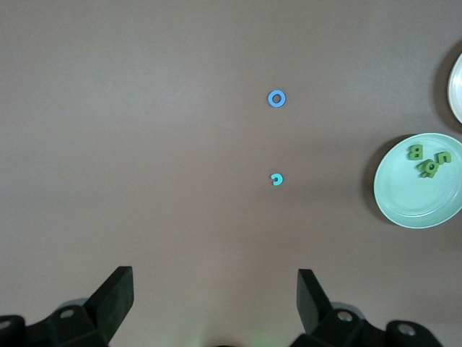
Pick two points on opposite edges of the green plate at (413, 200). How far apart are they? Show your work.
Actual size ≈ 19.4 cm
Opposite edges: (417, 134), (417, 228)
Size in pixels = 228 - 134 = 94 px
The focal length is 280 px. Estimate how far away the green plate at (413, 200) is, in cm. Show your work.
Distance from the camera = focal length · actual size / size in pixels = 280 · 19.4 / 94 = 57.8 cm
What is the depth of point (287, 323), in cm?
66.2
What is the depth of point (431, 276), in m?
0.62
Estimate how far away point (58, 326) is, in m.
0.10
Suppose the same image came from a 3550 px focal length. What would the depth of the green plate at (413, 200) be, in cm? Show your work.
Distance from the camera = focal length · actual size / size in pixels = 3550 · 19.4 / 94 = 732.7 cm
